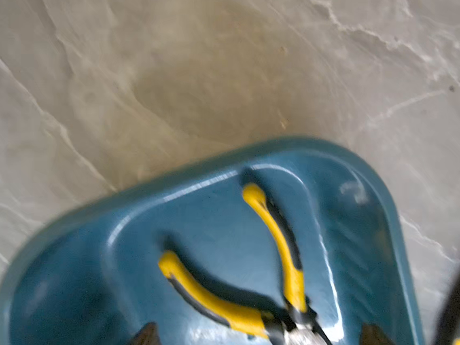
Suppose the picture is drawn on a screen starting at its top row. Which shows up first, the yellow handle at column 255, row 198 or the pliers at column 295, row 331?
the yellow handle

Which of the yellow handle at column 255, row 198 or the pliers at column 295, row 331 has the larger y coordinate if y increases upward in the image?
the yellow handle

